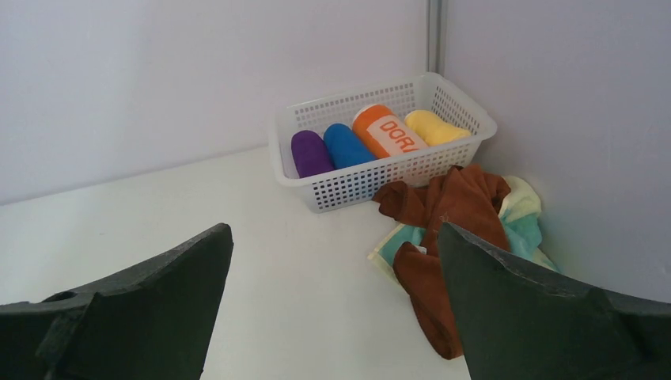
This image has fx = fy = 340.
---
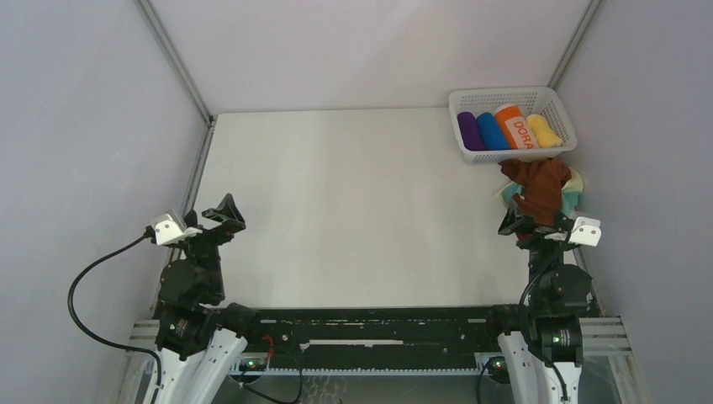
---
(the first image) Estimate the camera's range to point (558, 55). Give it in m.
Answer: Roughly 0.382 m.
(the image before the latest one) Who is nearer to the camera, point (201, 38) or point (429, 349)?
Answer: Point (429, 349).
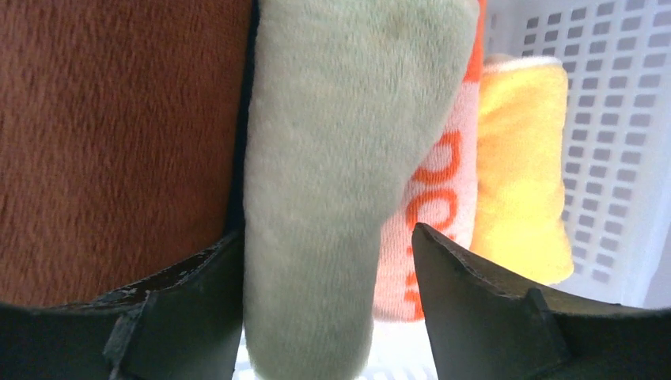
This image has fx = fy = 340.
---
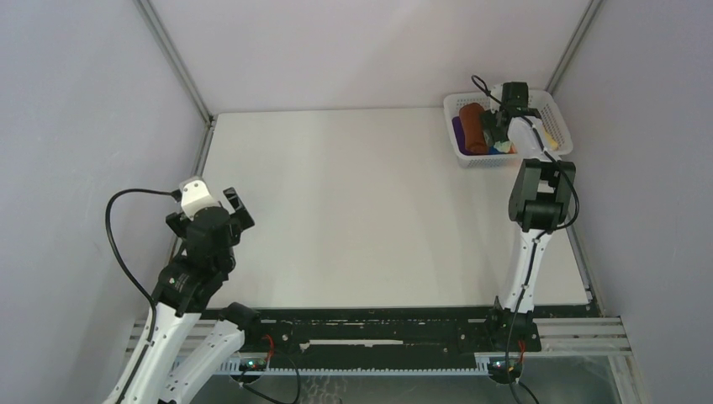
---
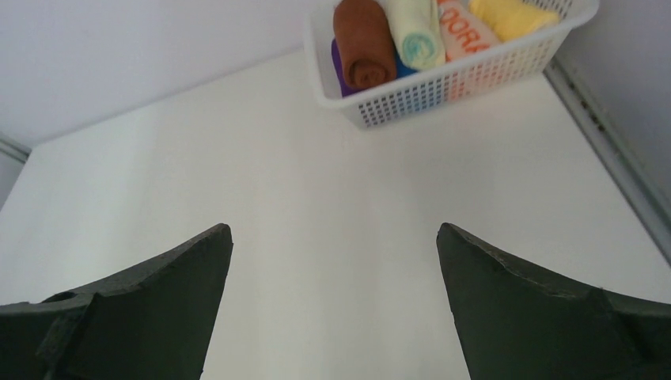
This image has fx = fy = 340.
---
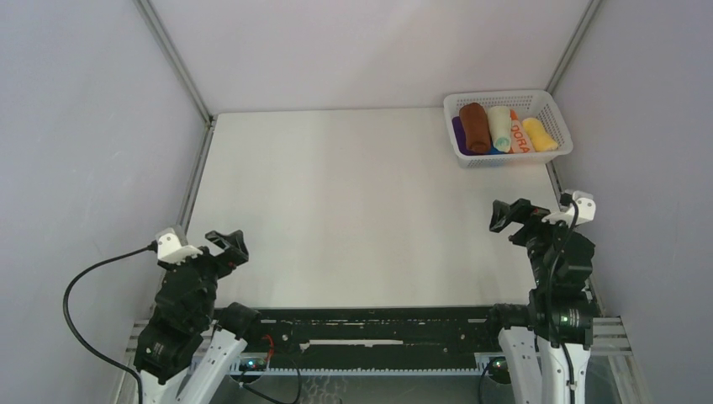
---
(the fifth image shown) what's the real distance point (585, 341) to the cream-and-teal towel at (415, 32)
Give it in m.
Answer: Roughly 0.436 m.
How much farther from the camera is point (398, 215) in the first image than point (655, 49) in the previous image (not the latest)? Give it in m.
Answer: 0.163 m.
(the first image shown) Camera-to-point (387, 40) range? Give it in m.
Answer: Roughly 0.667 m.
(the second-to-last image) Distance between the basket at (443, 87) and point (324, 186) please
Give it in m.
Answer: Roughly 0.211 m.
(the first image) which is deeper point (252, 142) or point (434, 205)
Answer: Point (252, 142).
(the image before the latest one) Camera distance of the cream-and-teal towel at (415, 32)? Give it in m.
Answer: Roughly 0.429 m.
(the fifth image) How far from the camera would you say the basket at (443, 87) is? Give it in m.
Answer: Roughly 0.456 m.
